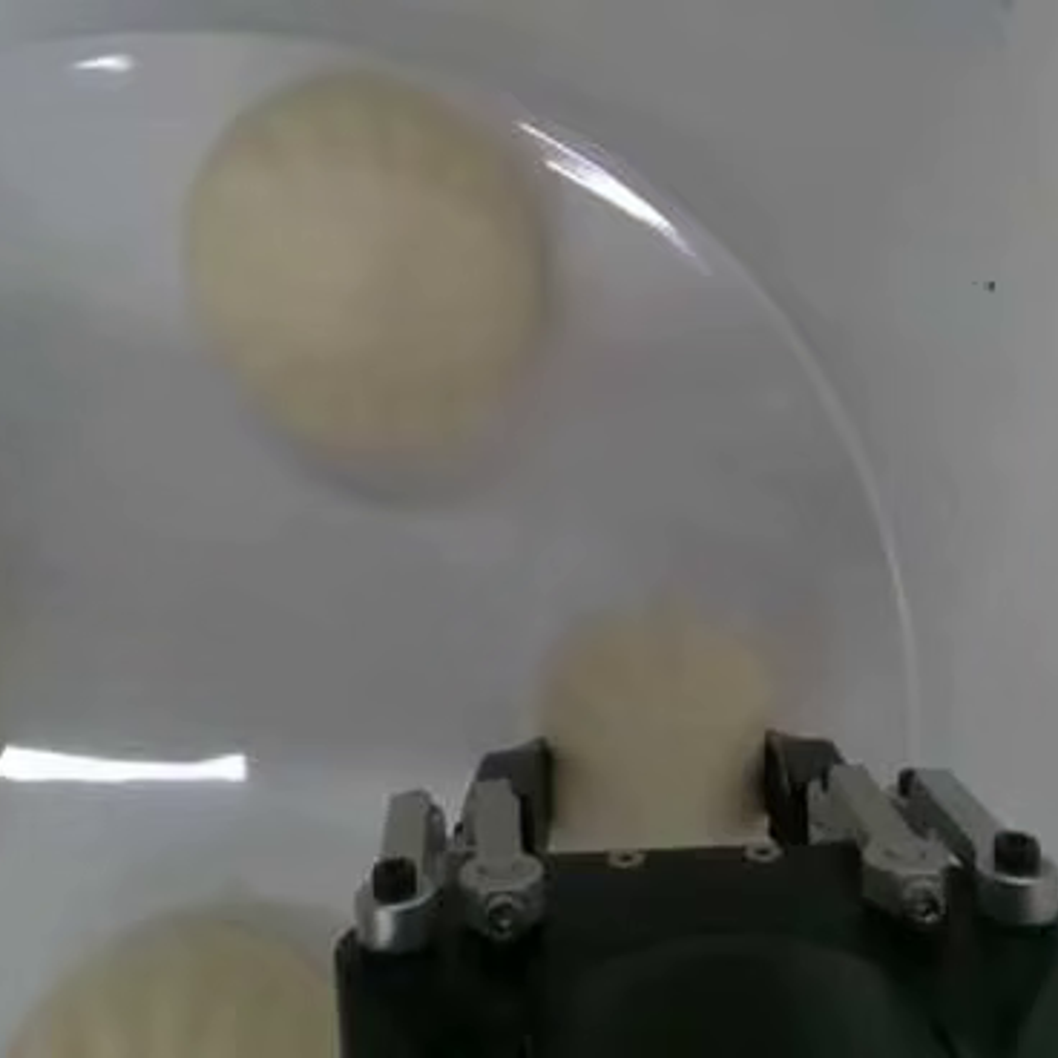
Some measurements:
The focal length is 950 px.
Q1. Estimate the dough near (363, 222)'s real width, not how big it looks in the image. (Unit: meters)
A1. Looks like 0.081 meters.

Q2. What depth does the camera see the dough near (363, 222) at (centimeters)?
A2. Maybe 21.8 centimeters.

